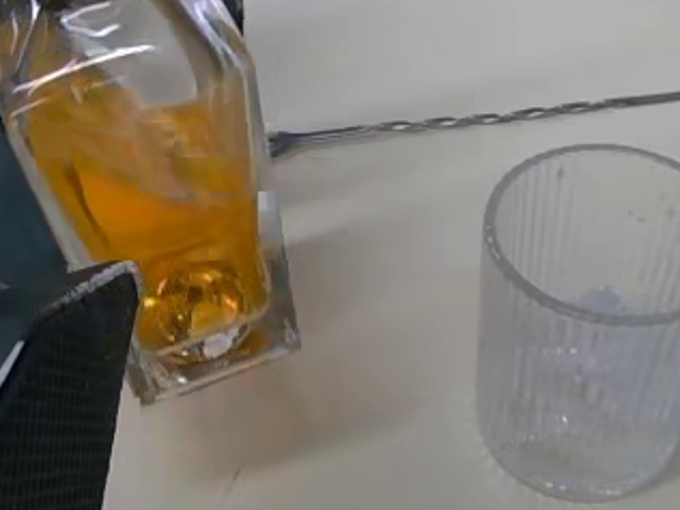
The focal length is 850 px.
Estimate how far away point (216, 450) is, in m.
0.29
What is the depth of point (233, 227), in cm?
21.4
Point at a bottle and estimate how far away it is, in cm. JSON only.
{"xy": [123, 76], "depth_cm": 18.6}
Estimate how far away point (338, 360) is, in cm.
31.2
